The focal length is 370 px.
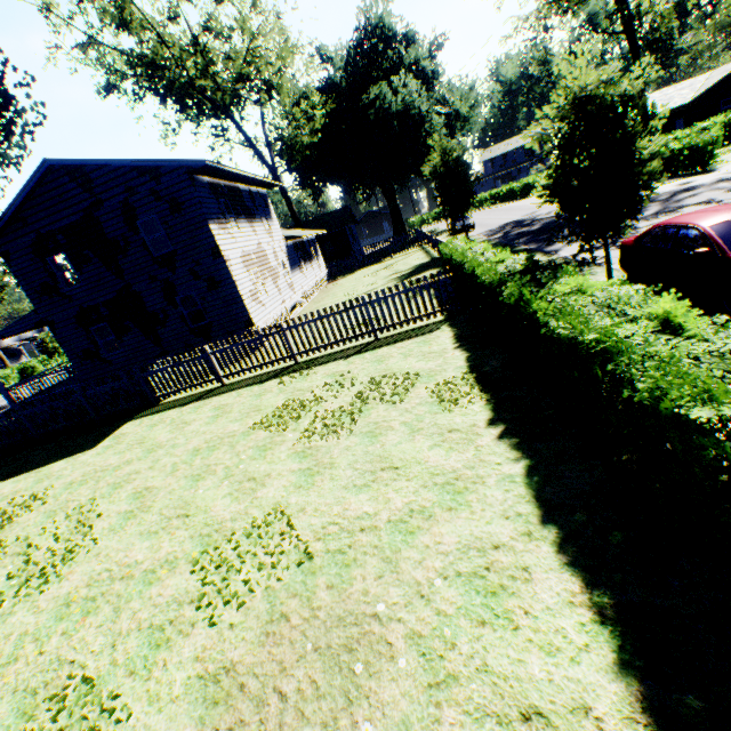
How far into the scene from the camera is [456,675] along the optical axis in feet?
10.4

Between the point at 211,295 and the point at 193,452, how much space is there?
9.98 meters

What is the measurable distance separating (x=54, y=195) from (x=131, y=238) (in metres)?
3.56

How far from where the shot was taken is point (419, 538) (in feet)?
15.0

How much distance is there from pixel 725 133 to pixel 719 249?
39498 mm

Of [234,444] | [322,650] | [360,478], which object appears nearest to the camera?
[322,650]

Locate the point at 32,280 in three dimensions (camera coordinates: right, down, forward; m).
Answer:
(-15.90, -4.06, 17.45)

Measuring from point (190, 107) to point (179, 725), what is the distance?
43176 millimetres

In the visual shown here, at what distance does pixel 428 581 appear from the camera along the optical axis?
4020 millimetres

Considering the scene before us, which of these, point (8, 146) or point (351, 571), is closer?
point (351, 571)

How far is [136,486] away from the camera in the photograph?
859cm

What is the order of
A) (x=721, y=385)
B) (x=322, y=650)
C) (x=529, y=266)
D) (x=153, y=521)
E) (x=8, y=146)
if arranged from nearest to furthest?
(x=721, y=385)
(x=322, y=650)
(x=153, y=521)
(x=529, y=266)
(x=8, y=146)

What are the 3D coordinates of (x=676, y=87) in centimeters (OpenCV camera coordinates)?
(3396, -3034, 3988)

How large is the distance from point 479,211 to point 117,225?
55435mm

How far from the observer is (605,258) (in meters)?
9.57

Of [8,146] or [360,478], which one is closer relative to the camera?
[360,478]

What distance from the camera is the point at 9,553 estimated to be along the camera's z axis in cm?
765

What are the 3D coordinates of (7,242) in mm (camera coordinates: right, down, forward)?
(-16502, -5658, 16844)

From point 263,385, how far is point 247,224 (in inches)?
458

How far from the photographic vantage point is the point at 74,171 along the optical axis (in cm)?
1550

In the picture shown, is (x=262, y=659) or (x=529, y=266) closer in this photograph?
(x=262, y=659)

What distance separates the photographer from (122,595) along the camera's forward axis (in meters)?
5.40

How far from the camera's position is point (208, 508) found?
674 centimetres
